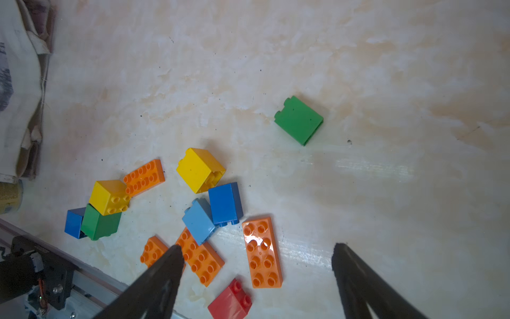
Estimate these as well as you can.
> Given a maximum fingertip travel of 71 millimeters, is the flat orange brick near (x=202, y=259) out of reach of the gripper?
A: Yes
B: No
A: Yes
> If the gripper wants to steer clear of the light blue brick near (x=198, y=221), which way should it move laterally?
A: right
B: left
A: right
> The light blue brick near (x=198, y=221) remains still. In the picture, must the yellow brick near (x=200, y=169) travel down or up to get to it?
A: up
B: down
B: down
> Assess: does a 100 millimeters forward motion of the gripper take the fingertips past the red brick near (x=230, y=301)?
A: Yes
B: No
A: Yes
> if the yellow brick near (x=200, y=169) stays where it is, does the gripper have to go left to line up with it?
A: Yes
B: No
A: Yes
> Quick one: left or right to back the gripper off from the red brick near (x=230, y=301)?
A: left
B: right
B: right
